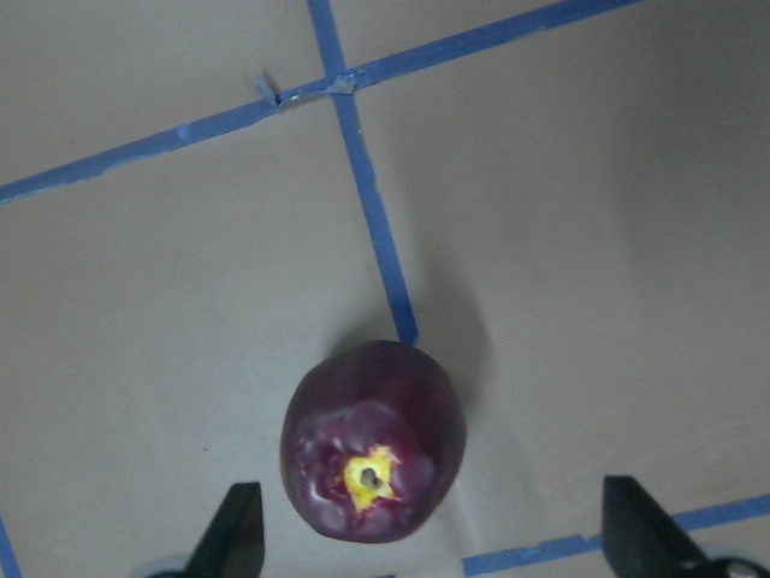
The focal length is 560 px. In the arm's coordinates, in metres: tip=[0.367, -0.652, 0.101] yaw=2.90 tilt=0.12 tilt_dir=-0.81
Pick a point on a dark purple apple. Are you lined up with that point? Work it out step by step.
Dark purple apple: at (373, 442)
Spot straight below the gripper: (432, 438)
Error right in the picture ≈ -0.022 m
Error up in the picture ≈ 0.000 m
Picture right, in the arm's axes = (cos(yaw), sin(yaw)) = (cos(2.90), sin(2.90)) = (-0.971, 0.239)
Picture up, in the arm's axes = (-sin(yaw), cos(yaw)) = (-0.239, -0.971)
Move = error right × picture right + error up × picture up = -0.022 × (-0.971, 0.239) + 0.000 × (-0.239, -0.971) = (0.021, -0.005) m
New position = tip + move = (0.367, -0.652) + (0.021, -0.005) = (0.388, -0.657) m
Length of the move = √(0.021² + (-0.005)²) = 0.022 m
Lined up (within 0.02 m)? 0.022 ≥ 0.02, so no
